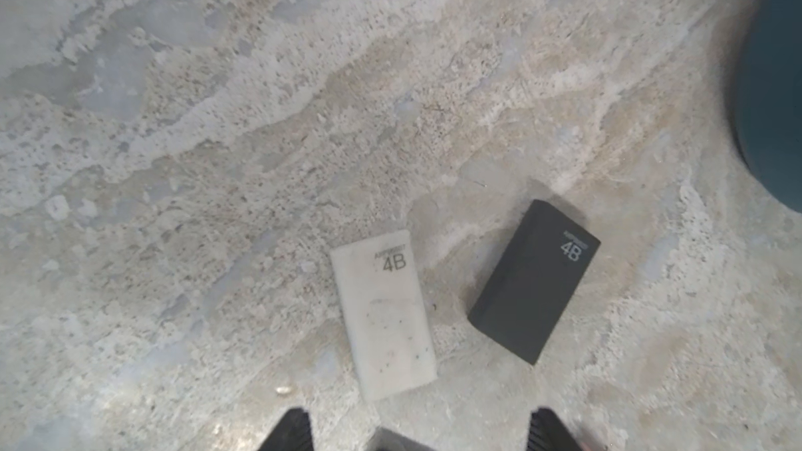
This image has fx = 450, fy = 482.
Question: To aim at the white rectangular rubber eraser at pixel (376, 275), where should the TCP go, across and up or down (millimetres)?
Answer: Left by 14 mm, up by 3 mm

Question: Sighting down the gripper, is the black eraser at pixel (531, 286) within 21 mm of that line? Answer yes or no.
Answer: No

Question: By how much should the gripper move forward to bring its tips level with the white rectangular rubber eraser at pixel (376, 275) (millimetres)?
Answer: 43 mm

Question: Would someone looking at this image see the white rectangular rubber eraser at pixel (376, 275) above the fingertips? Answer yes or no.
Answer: Yes

